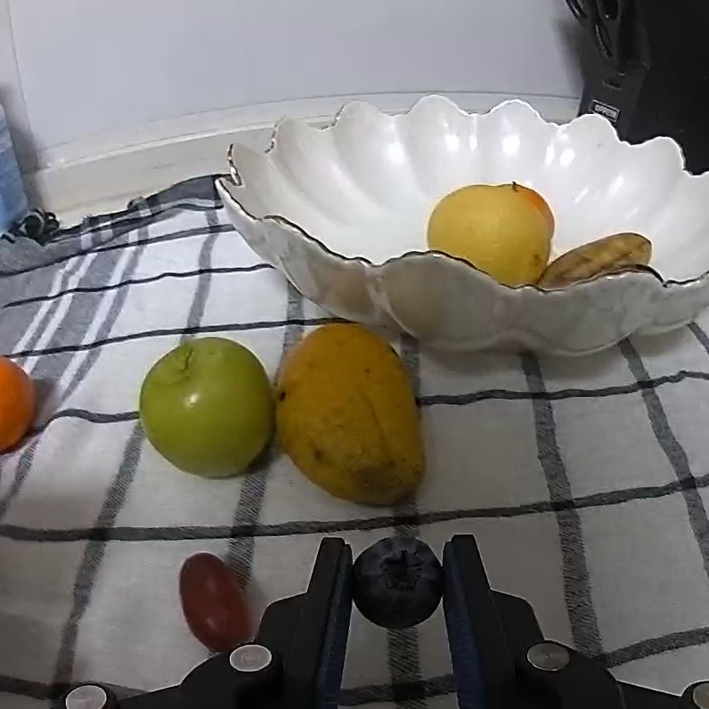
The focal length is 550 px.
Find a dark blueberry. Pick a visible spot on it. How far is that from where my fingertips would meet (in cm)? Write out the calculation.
Where the fingertips would meet: pixel (399, 559), depth ≈ 12.9 cm
Dark blueberry: pixel (397, 582), depth ≈ 11.1 cm
Ahead = object depth - fingertip depth = 11.1 - 12.9 = -1.8 cm
Right of the fingertips ≈ -0.1 cm
Down from the fingertips ≈ 0.0 cm
Straight-line distance = √(ahead² + right² + down²) = √((-1.8)² + (-0.1)² + 0.0²) = 1.8 cm
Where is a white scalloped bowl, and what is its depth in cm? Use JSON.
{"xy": [476, 323], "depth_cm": 19.2}
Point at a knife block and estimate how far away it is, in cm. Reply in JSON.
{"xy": [664, 37], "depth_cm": 30.5}
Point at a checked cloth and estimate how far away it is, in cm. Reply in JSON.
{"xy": [698, 508], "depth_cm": 17.9}
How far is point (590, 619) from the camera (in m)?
0.15
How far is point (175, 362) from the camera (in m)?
0.18
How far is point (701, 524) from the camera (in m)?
0.17
